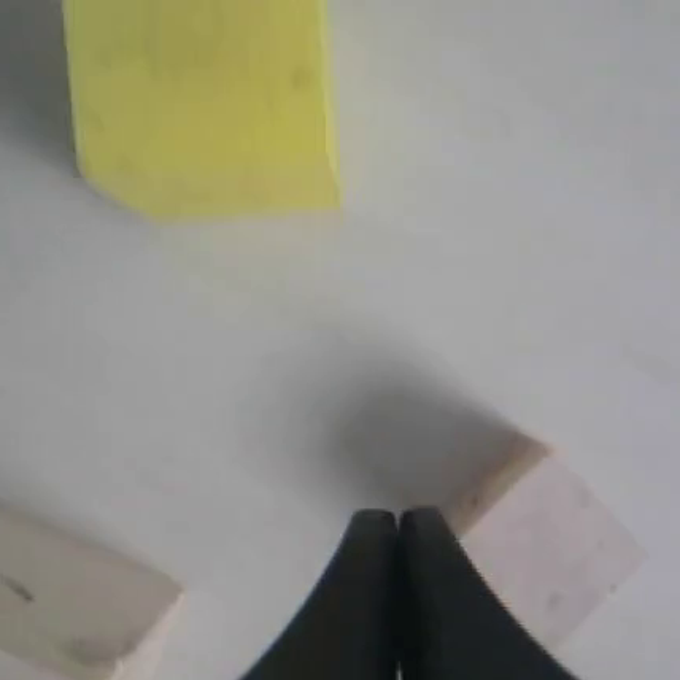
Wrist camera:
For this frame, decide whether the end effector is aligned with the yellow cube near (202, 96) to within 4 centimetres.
No
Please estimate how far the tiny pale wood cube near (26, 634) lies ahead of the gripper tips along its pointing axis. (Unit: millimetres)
52 millimetres
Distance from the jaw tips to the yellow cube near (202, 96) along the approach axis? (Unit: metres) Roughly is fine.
0.09 metres
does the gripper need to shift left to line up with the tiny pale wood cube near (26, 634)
Yes
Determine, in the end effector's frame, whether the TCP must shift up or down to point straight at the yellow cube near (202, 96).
Up
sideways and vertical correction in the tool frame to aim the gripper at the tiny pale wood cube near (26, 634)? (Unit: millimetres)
Left 87 millimetres, down 55 millimetres
